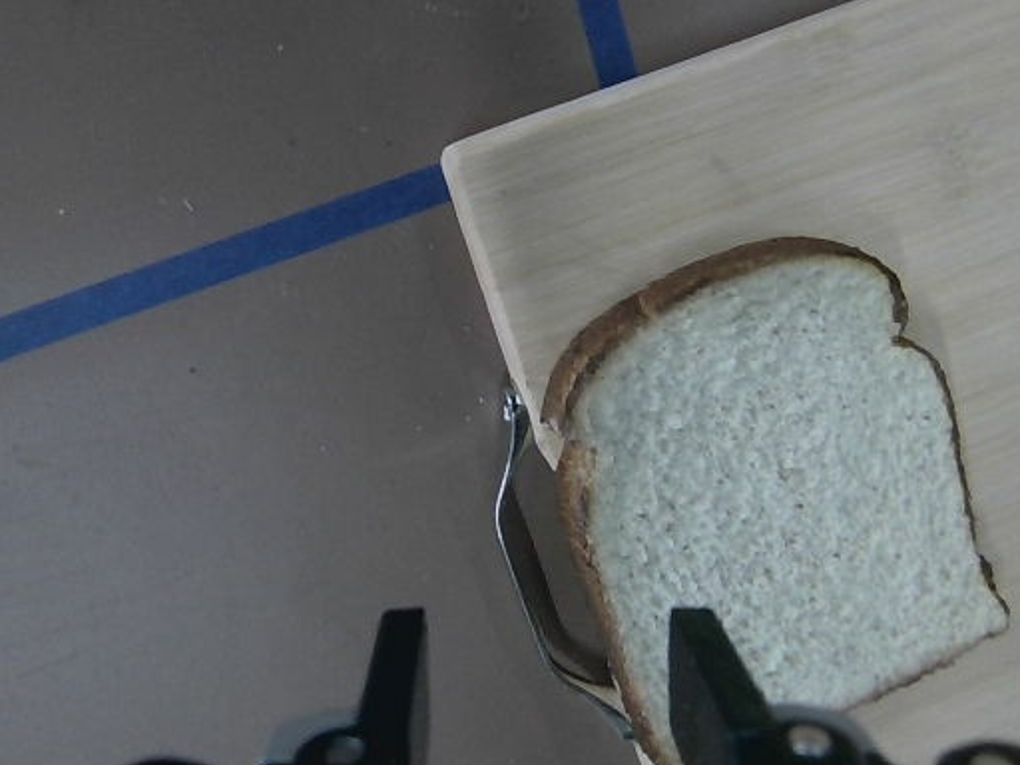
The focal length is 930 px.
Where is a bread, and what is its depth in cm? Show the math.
Pixel: (760, 467)
Edges: (577, 557), (954, 430)
Apparent span = sqrt((954 - 577)**2 + (557 - 430)**2) = 398 px
True span ~ 10.2 cm
Depth = focal length * true span / apparent span = 930 * 10.2 / 398 = 23.8 cm
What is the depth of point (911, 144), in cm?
22.8
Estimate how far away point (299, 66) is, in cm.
21.5
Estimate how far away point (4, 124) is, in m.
0.208
